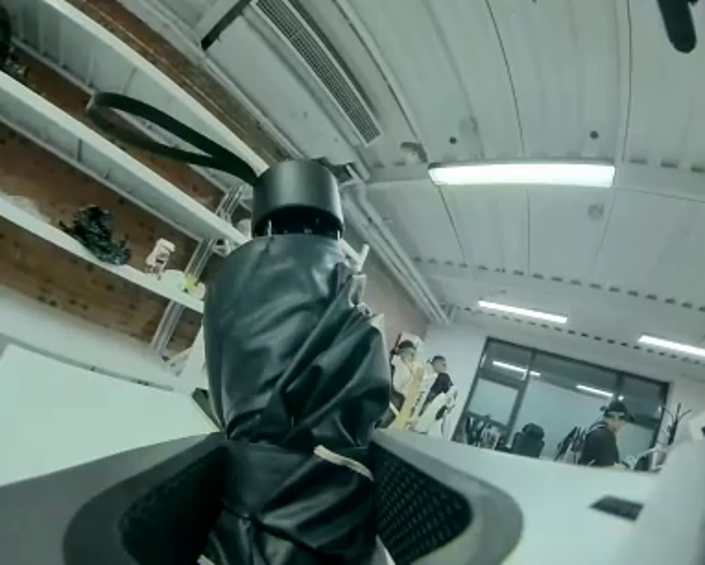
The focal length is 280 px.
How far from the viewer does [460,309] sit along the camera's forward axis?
5449 millimetres

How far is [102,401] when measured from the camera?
15.27 inches

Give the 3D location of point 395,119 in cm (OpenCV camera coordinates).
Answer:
(38.7, -131.2, 212.7)

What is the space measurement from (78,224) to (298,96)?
164.3 centimetres

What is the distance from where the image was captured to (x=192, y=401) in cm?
65.8

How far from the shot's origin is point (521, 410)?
4.36 m

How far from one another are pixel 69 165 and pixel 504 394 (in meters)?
6.22

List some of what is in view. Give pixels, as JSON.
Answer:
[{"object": "umbrella", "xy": [292, 420]}]

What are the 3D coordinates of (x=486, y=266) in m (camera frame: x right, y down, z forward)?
(1.803, -0.217, 3.724)

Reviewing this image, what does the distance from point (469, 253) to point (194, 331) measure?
10.850 feet

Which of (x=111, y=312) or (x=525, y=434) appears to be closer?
(x=111, y=312)

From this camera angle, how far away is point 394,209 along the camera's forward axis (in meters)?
3.34

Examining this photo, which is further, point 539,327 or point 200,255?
point 539,327

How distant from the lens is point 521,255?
10.410ft

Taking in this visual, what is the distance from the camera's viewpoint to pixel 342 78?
164.8cm

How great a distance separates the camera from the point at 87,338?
39.51 inches

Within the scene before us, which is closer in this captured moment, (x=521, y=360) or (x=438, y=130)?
(x=438, y=130)

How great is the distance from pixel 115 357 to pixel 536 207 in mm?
3353
